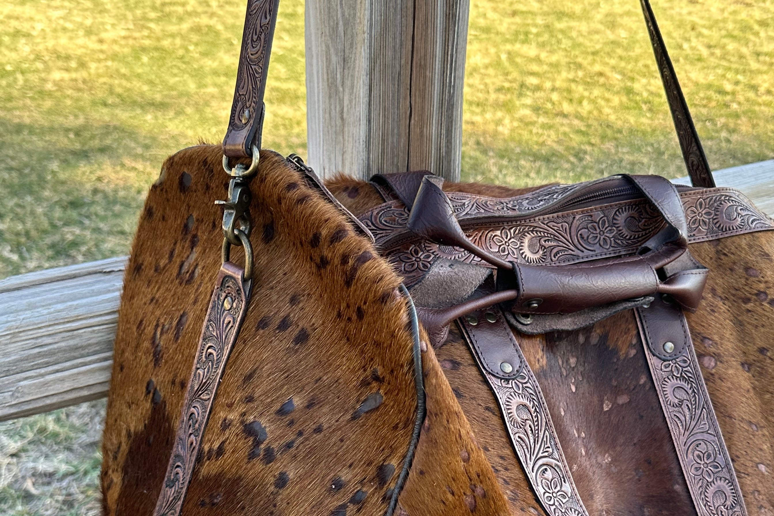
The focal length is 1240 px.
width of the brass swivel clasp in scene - 22 millimeters
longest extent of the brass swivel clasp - 81 millimeters
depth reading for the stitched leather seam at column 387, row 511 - 707 millimeters
